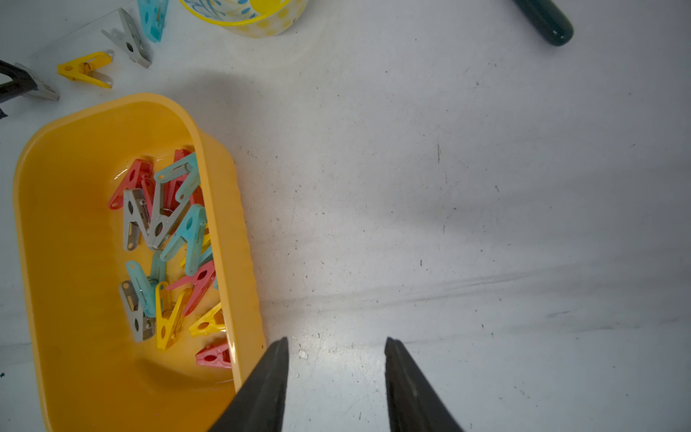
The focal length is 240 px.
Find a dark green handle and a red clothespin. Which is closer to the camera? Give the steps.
Dark green handle: pixel (550, 21), depth ≈ 18.1 cm
Red clothespin: pixel (140, 170), depth ≈ 22.9 cm
Compare the depths: 18.1 < 22.9
Closer to the camera: dark green handle
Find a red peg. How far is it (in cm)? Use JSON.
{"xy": [214, 356], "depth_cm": 21.5}
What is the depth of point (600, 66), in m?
0.186
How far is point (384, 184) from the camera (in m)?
0.208
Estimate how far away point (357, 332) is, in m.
0.209
